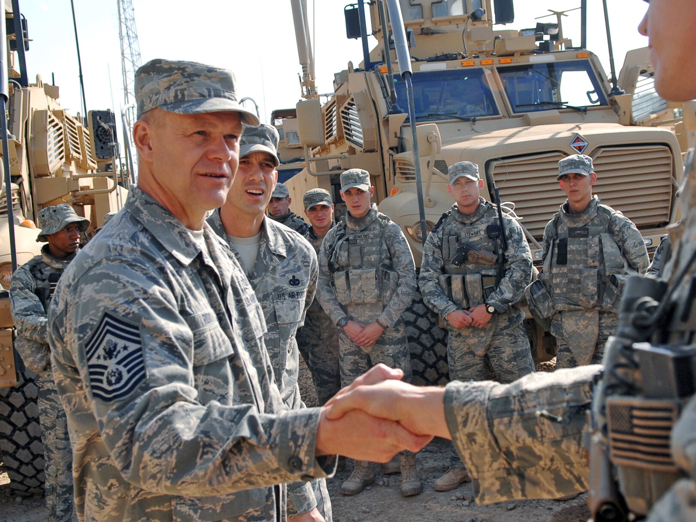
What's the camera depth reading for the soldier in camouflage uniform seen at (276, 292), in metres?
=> 2.53 metres.
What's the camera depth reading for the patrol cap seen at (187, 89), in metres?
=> 1.73 metres.
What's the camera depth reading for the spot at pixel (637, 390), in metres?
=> 1.33 metres.
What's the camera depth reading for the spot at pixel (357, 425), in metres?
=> 1.57 metres.
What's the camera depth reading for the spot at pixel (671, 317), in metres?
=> 1.35 metres.
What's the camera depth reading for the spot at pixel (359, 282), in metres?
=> 3.50 metres.
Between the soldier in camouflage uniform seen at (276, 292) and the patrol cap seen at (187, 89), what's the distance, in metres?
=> 0.87 metres.
